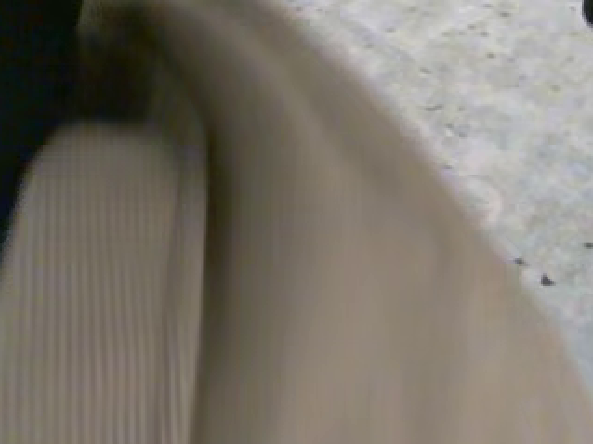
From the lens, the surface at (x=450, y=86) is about 54.4 centimeters away.
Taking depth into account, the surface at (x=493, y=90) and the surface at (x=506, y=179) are 6.9 centimeters apart.
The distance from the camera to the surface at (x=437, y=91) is 54.6 centimeters.
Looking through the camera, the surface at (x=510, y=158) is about 52.7 centimeters away.
